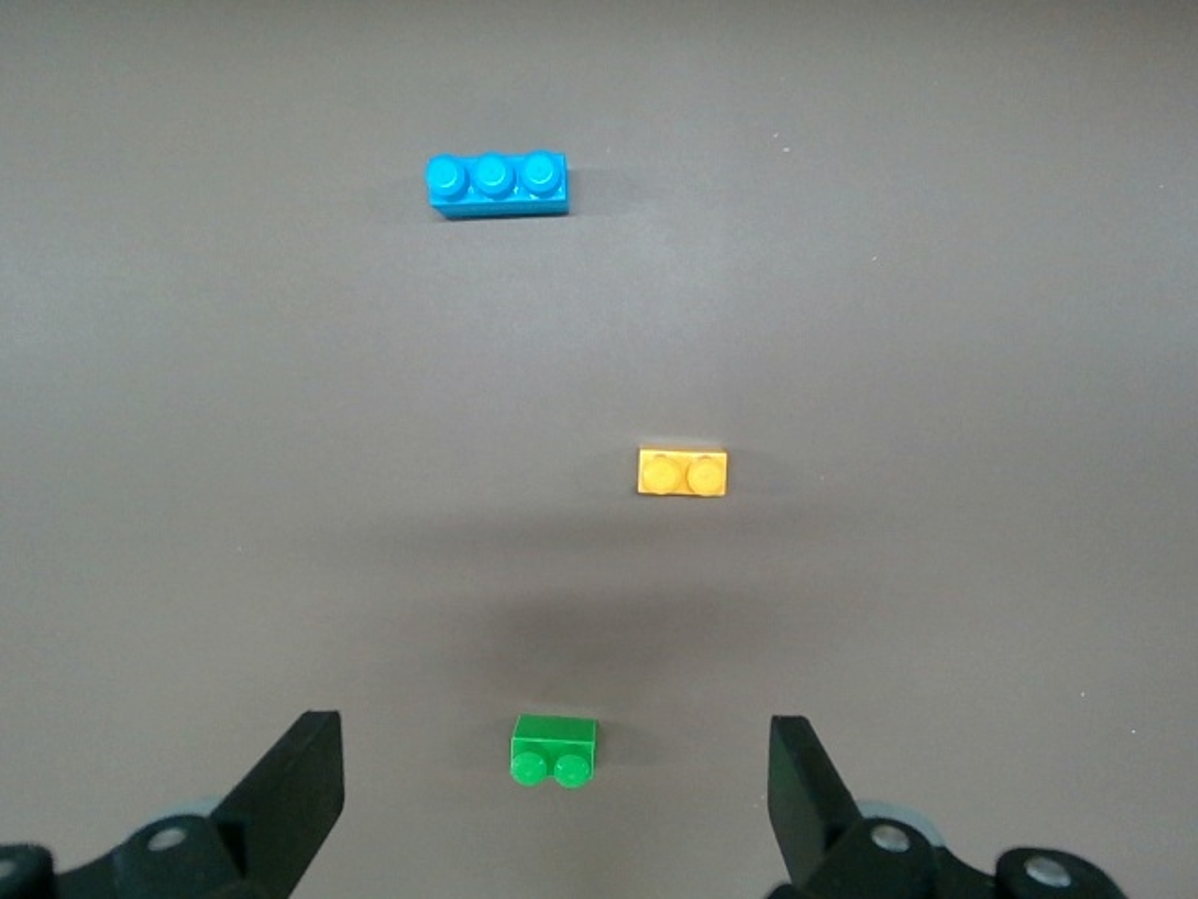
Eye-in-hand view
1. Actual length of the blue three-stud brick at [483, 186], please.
9.3 centimeters
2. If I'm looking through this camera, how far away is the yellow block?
51.3 centimeters
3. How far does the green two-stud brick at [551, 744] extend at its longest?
6.2 centimeters
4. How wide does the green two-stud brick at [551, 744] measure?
4.3 centimeters
